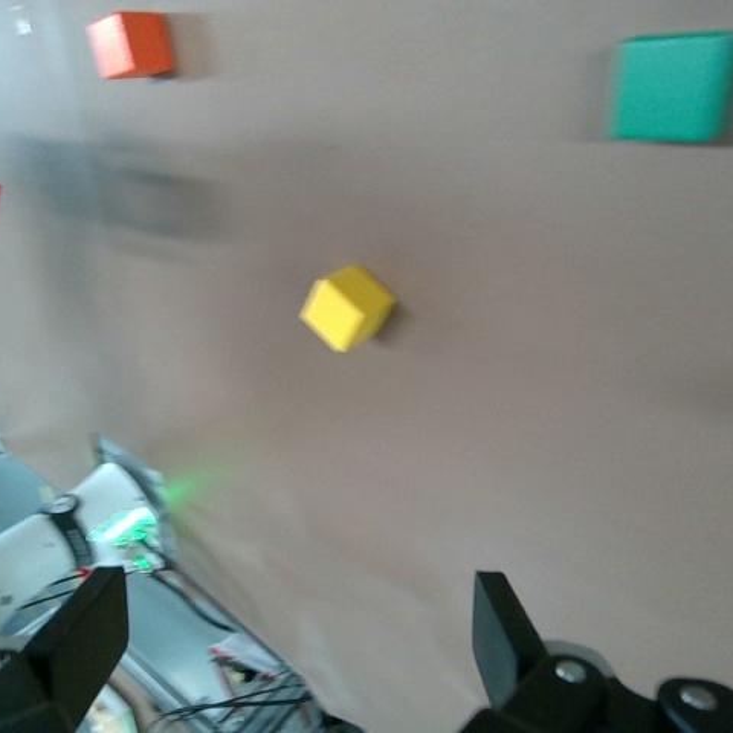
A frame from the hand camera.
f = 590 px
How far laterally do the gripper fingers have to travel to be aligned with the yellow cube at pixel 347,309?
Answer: 0.6 in right.
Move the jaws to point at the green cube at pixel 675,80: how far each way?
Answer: 6.9 in right and 7.4 in up.
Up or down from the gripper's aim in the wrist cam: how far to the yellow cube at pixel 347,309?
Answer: 2.8 in up.
